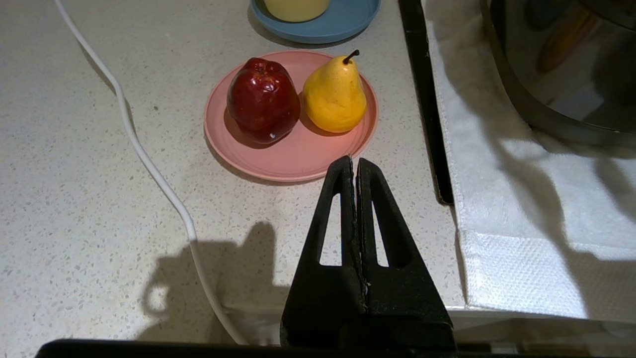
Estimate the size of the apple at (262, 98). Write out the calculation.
Physical size ≈ 7.6 cm
Opposite edges: (240, 69), (288, 132)
Size in the image = √((288 - 240)² + (132 - 69)²) = 79 px
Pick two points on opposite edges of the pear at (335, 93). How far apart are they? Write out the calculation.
Physical size ≈ 6.3 cm
Opposite edges: (303, 98), (363, 89)
Size in the image = √((363 - 303)² + (98 - 89)²) = 61 px
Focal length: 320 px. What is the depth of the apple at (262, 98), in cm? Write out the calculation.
Depth = focal length × physical size / size in the image = 320 × 7.6 / 79 = 30.8 cm
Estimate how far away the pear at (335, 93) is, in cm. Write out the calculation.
Depth = focal length × physical size / size in the image = 320 × 6.3 / 61 = 33.0 cm
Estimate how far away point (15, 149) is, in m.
0.351
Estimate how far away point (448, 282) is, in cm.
28.2
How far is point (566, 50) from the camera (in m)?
0.274
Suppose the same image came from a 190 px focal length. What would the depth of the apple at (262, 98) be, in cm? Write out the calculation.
Depth = focal length × physical size / size in the image = 190 × 7.6 / 79 = 18.3 cm
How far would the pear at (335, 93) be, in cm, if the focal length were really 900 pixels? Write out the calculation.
Depth = focal length × physical size / size in the image = 900 × 6.3 / 61 = 93.0 cm
